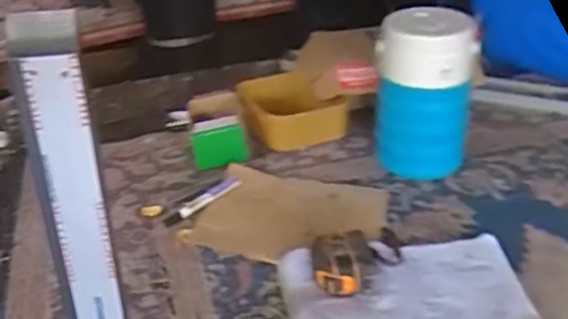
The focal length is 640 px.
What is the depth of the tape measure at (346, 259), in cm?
80.4
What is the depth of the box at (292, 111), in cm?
114.0
